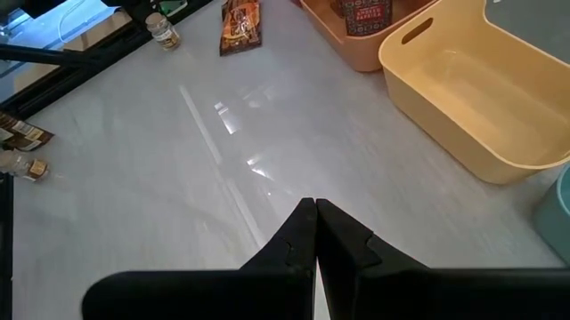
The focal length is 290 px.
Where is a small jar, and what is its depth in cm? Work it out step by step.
Pixel: (158, 26)
Endpoints: (154, 38), (171, 24)
Apparent size = sqrt((171 - 154)^2 + (38 - 24)^2) = 22 px
Physical size ≈ 4.2 cm
Distance = focal length * physical size / apparent size = 290 * 4.2 / 22 = 55.4 cm
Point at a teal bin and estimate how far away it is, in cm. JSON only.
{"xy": [550, 212], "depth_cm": 23.9}
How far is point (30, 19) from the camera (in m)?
0.81
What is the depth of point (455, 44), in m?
0.37
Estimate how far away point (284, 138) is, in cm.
40.4
